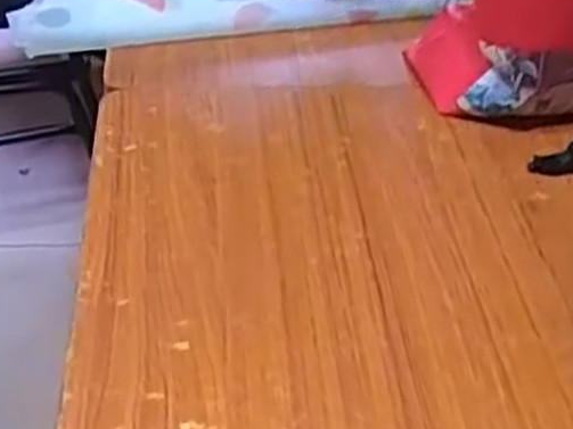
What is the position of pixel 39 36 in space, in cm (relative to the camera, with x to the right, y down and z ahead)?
(-20.3, -14.6, 72.8)

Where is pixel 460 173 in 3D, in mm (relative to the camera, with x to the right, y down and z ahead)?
(120, -28, 632)

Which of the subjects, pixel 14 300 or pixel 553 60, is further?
pixel 14 300

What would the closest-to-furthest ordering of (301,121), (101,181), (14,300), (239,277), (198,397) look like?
(198,397) → (239,277) → (101,181) → (301,121) → (14,300)

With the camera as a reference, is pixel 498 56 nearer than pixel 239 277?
No

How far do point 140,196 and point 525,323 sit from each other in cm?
25.4

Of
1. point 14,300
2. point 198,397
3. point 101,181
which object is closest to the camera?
point 198,397

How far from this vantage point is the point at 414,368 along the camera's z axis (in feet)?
1.606

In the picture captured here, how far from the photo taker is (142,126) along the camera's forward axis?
0.650 meters

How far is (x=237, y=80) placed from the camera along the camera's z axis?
72.0 centimetres

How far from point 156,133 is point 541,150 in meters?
0.275

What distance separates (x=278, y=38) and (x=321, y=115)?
0.419 feet

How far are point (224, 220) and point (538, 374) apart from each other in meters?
0.211

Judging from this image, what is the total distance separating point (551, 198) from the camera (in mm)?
614

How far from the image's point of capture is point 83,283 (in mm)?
523

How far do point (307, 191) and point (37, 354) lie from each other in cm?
81.5

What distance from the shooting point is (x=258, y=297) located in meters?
0.520

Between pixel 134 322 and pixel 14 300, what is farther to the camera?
pixel 14 300

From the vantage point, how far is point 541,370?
1.640 feet

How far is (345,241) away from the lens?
1.842ft

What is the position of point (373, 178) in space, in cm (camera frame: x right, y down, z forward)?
(5.9, -2.5, 62.4)

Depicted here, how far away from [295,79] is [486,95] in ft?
0.491

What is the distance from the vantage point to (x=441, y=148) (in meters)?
0.652
